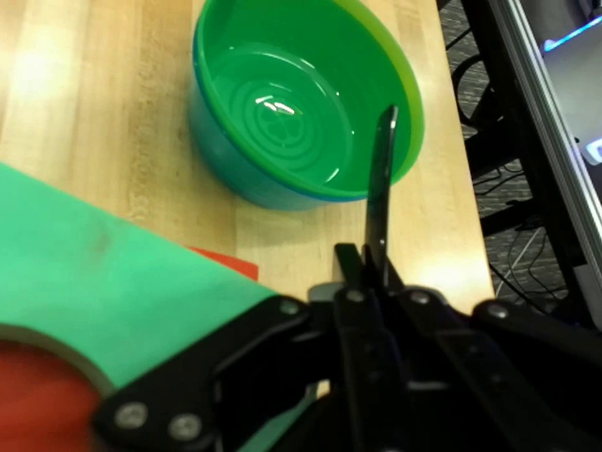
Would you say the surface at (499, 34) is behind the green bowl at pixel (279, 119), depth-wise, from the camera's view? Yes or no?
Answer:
yes
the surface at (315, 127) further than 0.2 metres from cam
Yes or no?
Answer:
yes
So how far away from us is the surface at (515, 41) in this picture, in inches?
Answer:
24.4 inches
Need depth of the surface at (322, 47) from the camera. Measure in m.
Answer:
0.259 metres
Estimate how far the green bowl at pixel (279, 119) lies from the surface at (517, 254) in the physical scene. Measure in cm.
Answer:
188.6 centimetres
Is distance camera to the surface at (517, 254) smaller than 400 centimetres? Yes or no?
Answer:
yes
